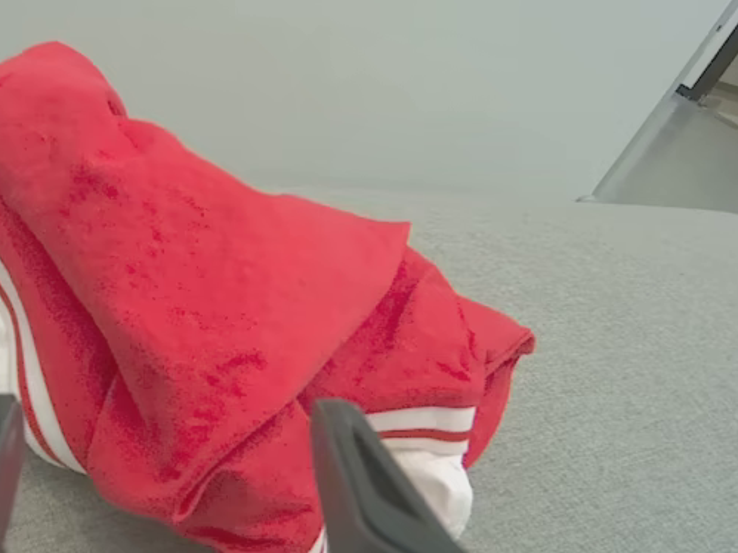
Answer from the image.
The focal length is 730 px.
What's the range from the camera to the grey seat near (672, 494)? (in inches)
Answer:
~14.0 inches
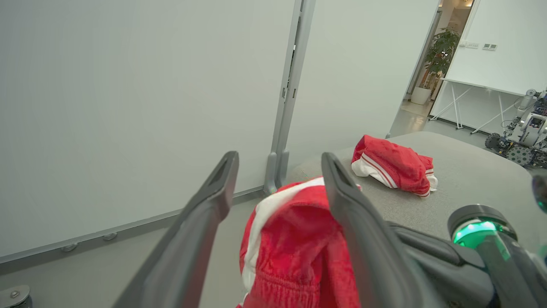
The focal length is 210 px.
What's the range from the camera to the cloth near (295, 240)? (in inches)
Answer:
~4.5 inches
